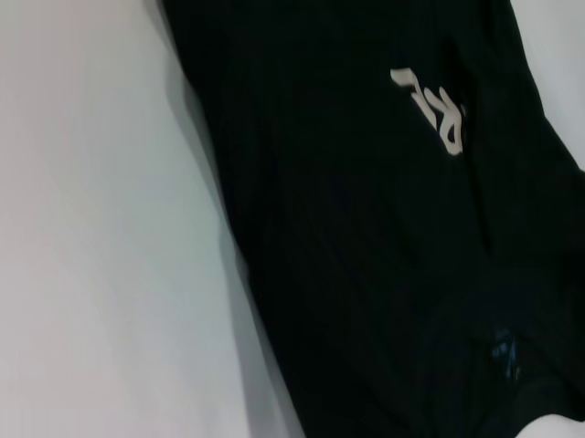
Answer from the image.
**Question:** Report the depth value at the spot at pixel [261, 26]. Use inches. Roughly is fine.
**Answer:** 11

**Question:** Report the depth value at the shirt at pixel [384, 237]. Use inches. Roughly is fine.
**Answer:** 12

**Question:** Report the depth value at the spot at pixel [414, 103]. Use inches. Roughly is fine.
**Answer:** 15

